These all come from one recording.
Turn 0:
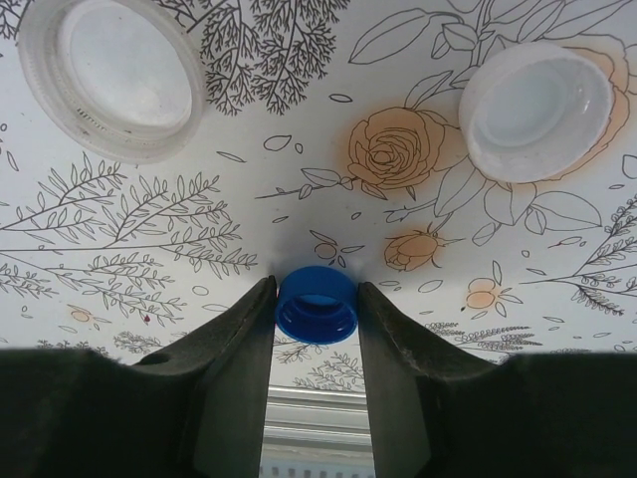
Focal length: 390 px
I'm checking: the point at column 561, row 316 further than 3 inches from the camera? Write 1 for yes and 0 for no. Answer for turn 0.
1
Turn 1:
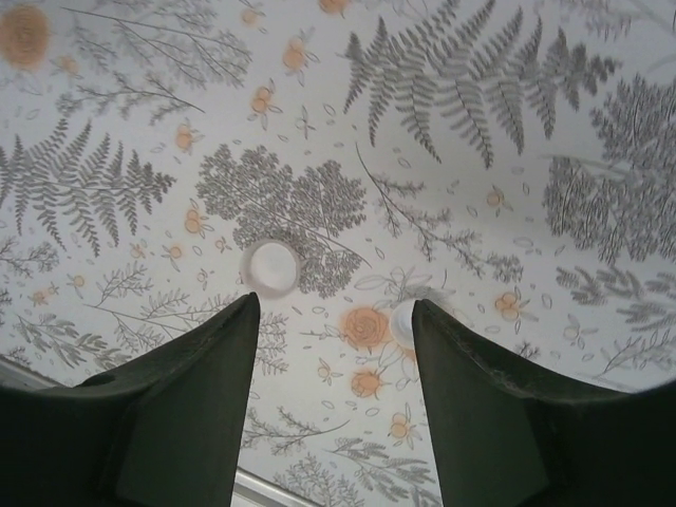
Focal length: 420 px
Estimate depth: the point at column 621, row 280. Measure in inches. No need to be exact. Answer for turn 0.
5
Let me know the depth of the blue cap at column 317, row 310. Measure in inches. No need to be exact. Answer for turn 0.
6
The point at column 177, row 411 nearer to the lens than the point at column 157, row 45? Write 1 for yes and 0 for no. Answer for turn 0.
1
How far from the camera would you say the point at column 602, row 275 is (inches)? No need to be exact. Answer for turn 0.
5
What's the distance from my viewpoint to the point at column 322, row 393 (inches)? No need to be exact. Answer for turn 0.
8
